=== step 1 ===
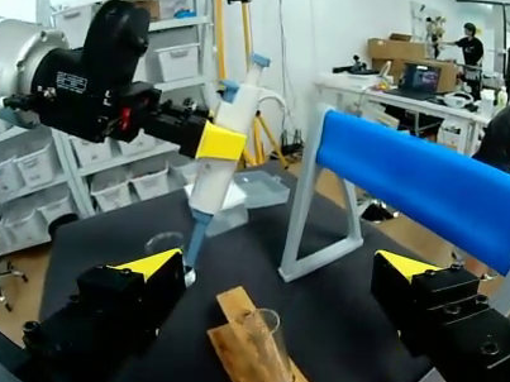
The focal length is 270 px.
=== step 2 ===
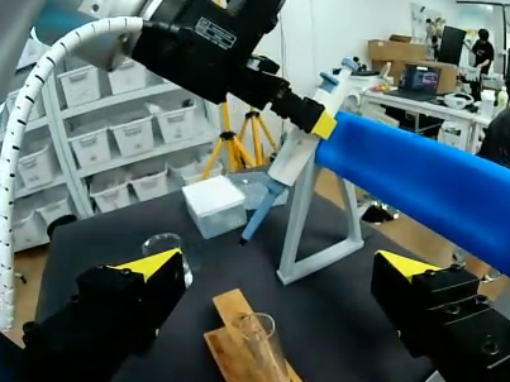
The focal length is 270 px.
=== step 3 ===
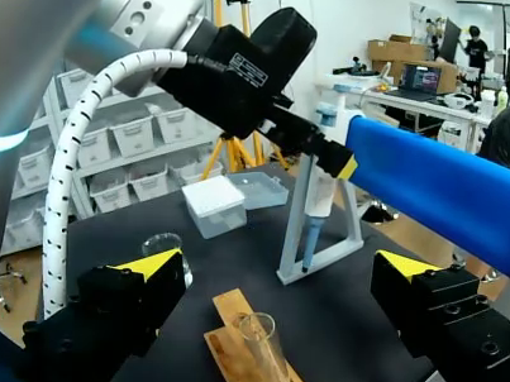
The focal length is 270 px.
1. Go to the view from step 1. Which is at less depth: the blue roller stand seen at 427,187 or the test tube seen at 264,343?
the test tube
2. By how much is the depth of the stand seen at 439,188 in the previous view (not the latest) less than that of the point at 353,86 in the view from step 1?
176.6 centimeters
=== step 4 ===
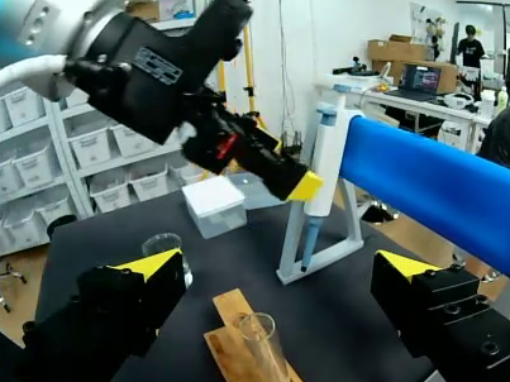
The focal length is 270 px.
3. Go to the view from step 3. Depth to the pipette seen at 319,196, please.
roughly 28.2 centimeters
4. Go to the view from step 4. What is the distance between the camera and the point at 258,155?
roughly 16.2 centimeters
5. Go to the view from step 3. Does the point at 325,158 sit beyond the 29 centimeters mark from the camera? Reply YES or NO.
NO
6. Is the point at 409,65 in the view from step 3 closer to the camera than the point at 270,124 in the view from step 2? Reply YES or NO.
YES
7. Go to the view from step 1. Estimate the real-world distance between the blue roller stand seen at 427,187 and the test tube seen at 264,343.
roughly 17.5 centimeters
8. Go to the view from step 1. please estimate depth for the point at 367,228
roughly 50.3 centimeters
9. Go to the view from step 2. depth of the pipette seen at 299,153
roughly 26.2 centimeters
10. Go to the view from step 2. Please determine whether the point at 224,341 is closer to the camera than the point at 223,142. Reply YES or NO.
YES
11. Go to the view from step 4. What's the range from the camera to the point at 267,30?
roughly 220.0 centimeters
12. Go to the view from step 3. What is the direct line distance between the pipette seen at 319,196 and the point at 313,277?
roughly 19.3 centimeters
